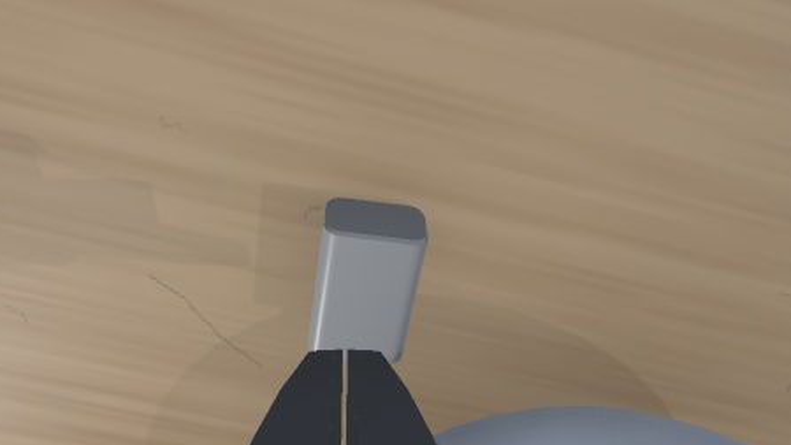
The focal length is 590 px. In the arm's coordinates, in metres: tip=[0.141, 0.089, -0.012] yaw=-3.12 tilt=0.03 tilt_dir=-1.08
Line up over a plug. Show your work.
Plug: pixel (366, 277)
Spot straight below the gripper: (346, 318)
Offset right in the picture ≈ 0.004 m
Offset up in the picture ≈ 0.011 m
Picture right, in the arm's axes = (cos(yaw), sin(yaw)) = (cos(-3.12), sin(-3.12)) = (-1.000, -0.022)
Picture up, in the arm's axes = (-sin(yaw), cos(yaw)) = (0.022, -1.000)
Move = offset right × picture right + offset up × picture up = 0.004 × (-1.000, -0.022) + 0.011 × (0.022, -1.000) = (-0.004, -0.011) m
Target = tip + move = (0.141, 0.089) + (-0.004, -0.011) = (0.137, 0.078) m
Distance to move = √((-0.004)² + (-0.011)²) = 0.012 m
Lined up already (within 0.02 m)? 0.012 < 0.02, so yes
